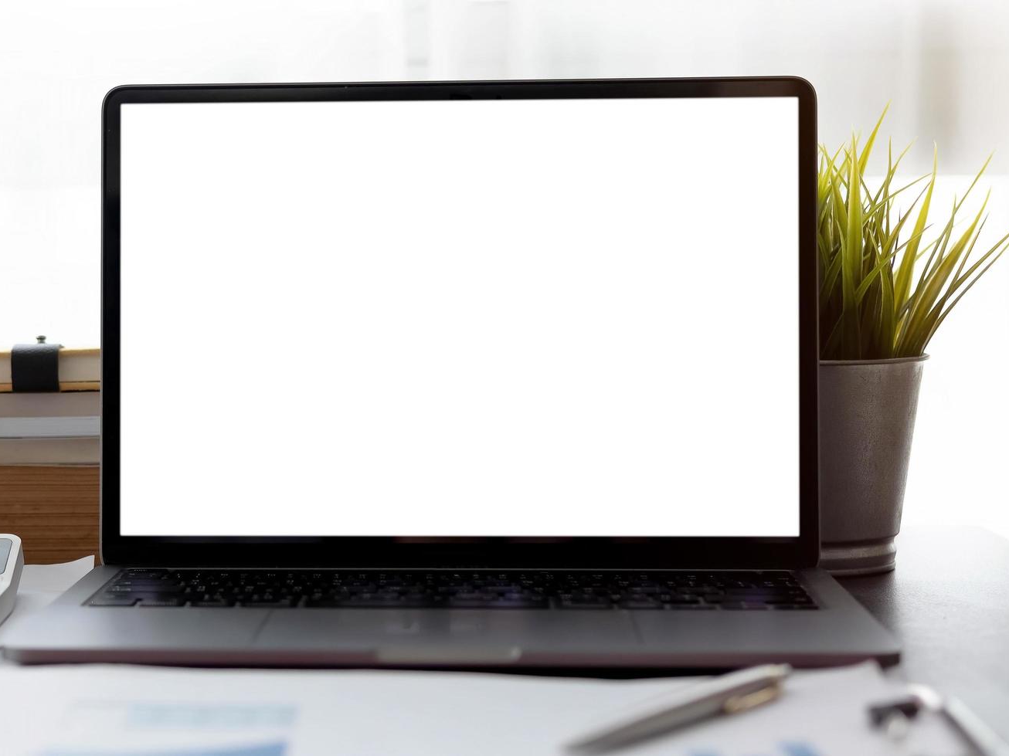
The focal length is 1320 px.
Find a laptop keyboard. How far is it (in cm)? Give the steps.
Position in the image: (457, 587)
Endpoints: (99, 592), (810, 597)
Size in the image = sqrt((810 - 99)^2 + (597 - 592)^2) = 711 px
Real size: about 27.1 cm
Depth = focal length * real size / size in the image = 1320 * 27.1 / 711 = 50.3 cm
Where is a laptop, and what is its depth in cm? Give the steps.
Position in the image: (457, 380)
Endpoints: (103, 386), (810, 373)
Size in the image = sqrt((810 - 103)^2 + (386 - 373)^2) = 707 px
Real size: about 28.6 cm
Depth = focal length * real size / size in the image = 1320 * 28.6 / 707 = 53.4 cm
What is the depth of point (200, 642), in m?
0.45
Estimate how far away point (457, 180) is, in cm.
54.0
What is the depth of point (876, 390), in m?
0.57
